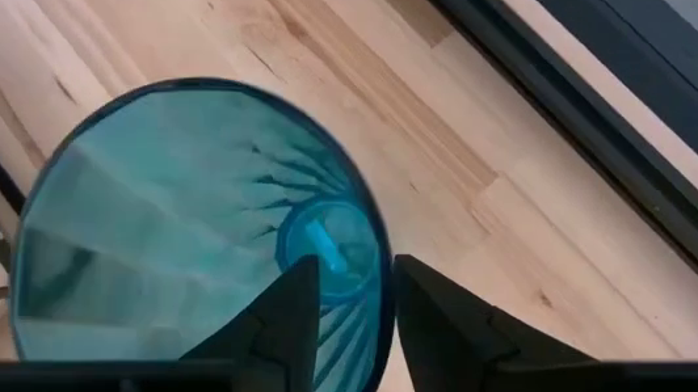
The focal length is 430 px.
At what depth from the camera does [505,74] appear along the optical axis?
0.241 meters

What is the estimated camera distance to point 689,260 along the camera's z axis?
0.225 meters

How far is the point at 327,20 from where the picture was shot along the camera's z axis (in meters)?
0.253

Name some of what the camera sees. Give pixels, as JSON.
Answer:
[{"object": "teal tumbler", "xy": [188, 223]}]

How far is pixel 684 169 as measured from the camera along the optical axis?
0.711 ft

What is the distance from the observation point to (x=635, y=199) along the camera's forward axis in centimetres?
22.9

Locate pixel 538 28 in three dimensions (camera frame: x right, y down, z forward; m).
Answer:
(0.098, -0.087, 0.225)

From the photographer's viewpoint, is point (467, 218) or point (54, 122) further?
point (54, 122)

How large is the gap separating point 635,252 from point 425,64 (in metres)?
0.149

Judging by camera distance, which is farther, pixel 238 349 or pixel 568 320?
pixel 568 320

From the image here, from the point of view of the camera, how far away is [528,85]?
230mm

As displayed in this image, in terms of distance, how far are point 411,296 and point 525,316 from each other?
17.0cm

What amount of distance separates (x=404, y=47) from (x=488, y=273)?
0.135m

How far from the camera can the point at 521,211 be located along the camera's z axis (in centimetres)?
23.6

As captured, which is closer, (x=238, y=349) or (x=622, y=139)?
(x=238, y=349)

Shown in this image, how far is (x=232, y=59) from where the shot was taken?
0.845 feet

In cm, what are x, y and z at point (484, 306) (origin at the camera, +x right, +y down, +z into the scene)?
(2.4, 2.0, 7.8)

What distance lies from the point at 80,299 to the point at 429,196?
186 millimetres
